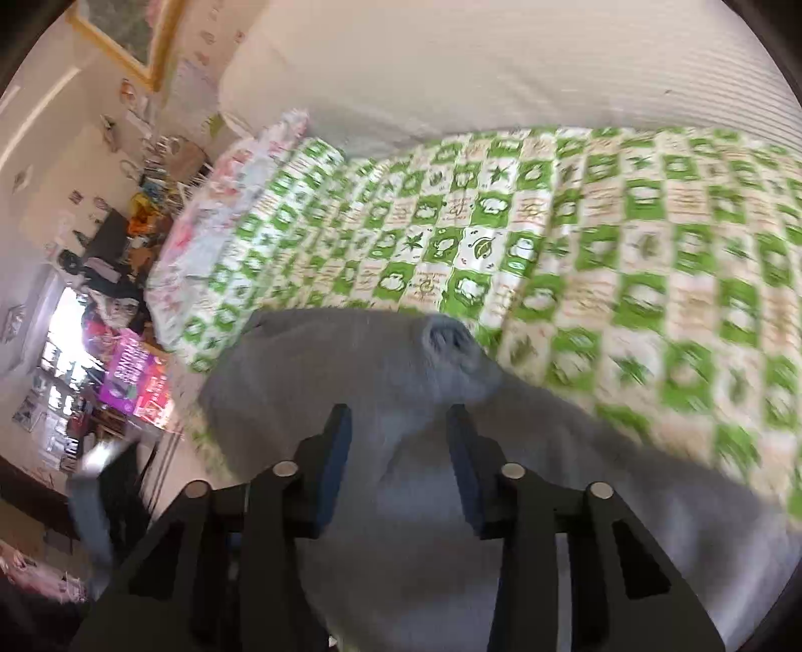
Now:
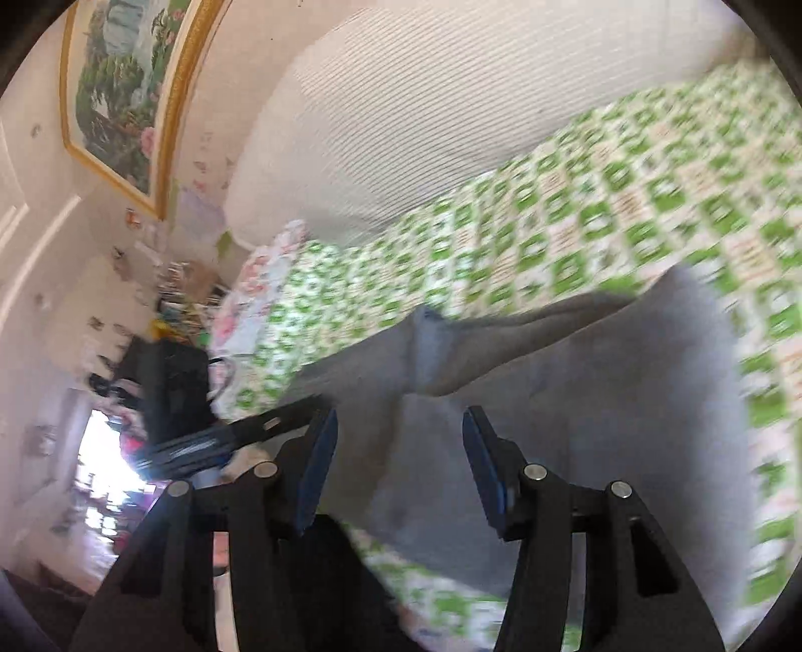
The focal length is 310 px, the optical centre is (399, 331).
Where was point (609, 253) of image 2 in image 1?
[741, 377]
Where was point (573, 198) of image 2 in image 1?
[714, 250]
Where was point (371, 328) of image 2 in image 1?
[362, 290]
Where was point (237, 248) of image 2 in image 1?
[228, 130]
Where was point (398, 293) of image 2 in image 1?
[411, 251]
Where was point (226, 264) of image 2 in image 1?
[216, 143]
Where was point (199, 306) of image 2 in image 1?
[181, 185]
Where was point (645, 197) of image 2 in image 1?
[795, 320]
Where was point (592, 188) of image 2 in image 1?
[740, 253]
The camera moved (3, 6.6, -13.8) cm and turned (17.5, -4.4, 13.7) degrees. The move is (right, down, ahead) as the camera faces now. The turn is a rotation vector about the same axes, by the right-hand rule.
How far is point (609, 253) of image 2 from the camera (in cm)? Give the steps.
Same point in image 1: (741, 377)
Lens distortion: too large to triangulate
Depth by eye ≈ 20.5 cm
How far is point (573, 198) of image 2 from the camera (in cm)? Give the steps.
Same point in image 1: (714, 250)
Lens distortion: too large to triangulate
Depth by eye ≈ 25.9 cm
